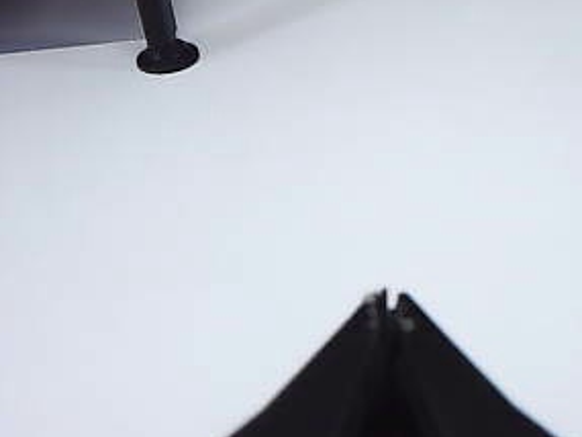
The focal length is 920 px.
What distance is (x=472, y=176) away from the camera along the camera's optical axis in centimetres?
33.2

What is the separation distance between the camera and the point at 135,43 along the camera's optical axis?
449 mm

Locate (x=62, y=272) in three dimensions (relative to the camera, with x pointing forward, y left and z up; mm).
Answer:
(320, 75, -17)

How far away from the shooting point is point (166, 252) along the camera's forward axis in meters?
0.322

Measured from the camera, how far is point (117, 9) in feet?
1.593

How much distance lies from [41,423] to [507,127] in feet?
0.644

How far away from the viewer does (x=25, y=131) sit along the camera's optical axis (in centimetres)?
39.6

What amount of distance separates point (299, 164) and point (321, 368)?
0.250 metres

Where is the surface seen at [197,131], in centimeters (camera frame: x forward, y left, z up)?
(38.0, 3.8, 3.5)

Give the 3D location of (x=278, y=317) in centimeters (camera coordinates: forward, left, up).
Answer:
(28.9, 0.3, -3.0)

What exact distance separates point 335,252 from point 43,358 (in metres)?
0.094

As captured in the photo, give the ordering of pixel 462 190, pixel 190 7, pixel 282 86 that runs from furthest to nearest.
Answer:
pixel 190 7 > pixel 282 86 > pixel 462 190

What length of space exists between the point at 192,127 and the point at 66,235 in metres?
0.074

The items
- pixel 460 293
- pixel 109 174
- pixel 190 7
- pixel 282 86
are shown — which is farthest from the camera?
pixel 190 7

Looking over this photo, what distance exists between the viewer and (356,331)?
115 millimetres

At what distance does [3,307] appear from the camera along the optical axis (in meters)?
0.311

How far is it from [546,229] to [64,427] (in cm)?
15.9

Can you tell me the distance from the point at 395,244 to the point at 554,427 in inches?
3.43

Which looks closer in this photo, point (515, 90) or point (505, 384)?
point (505, 384)

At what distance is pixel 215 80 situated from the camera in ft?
1.354

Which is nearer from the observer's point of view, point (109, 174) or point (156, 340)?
point (156, 340)

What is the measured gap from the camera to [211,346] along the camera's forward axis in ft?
0.930
